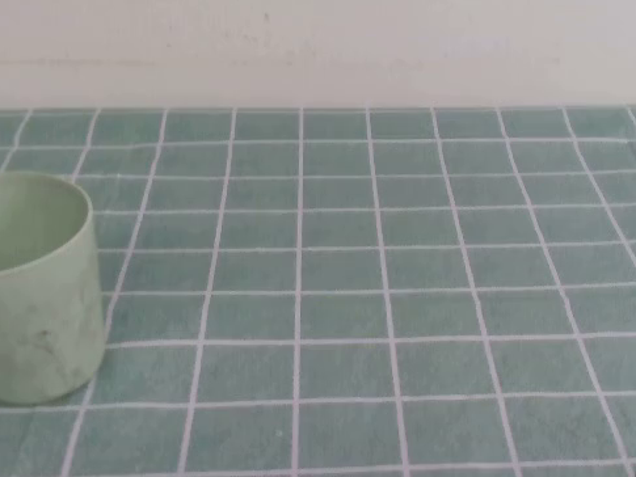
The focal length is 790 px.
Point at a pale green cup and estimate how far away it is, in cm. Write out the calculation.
Pixel: (30, 334)
Opposite edges: (30, 173), (30, 404)
Size in pixels = 404 - 173 = 231 px
Real size ≈ 10.5 cm
Depth = focal length * real size / size in pixels = 790 * 10.5 / 231 = 35.9 cm
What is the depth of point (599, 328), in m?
0.422
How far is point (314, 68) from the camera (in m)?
0.588
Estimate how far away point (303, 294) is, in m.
0.437
